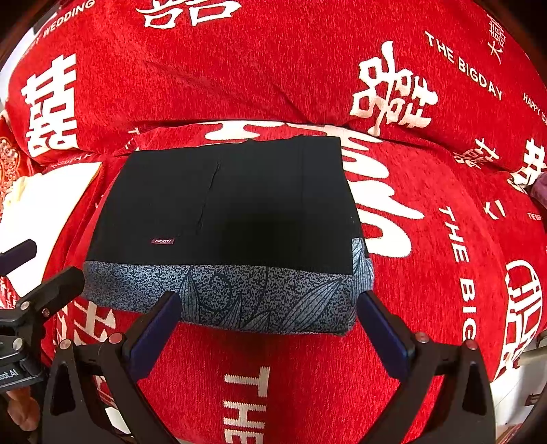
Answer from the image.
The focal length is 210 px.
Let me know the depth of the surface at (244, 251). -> 15.0 cm
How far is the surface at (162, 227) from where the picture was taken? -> 16.5 cm
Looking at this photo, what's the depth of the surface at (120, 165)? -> 38.4 cm
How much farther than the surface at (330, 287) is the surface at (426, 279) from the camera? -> 5.2 cm
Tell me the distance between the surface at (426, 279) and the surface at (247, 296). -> 20.0 cm
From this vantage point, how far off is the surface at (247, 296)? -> 13.5 cm
